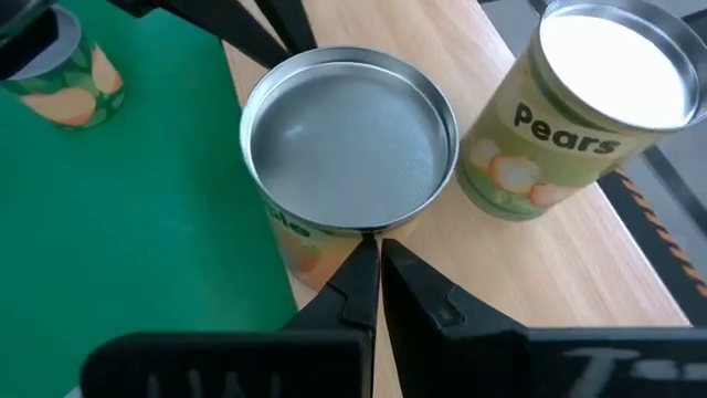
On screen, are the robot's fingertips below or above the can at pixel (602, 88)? Below
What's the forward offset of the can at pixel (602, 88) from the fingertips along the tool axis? Approx. 3.8 cm
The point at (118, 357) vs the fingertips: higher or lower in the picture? Lower
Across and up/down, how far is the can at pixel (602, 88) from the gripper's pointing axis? Right: 7.9 cm; up: 4.7 cm
